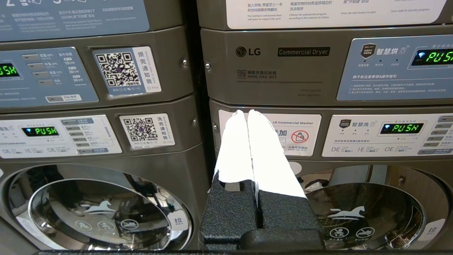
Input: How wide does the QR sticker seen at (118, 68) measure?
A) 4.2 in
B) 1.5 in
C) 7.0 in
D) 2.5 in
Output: D
